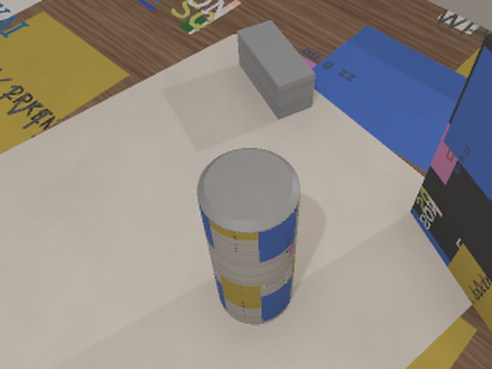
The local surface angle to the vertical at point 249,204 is 90°.
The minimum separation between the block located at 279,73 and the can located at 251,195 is 14.4 centimetres.
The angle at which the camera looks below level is 54°.
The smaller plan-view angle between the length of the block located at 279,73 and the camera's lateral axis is 64°.
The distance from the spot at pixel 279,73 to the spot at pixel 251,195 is 21.6 centimetres.
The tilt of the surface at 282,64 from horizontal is 0°.
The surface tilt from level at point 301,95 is 90°.
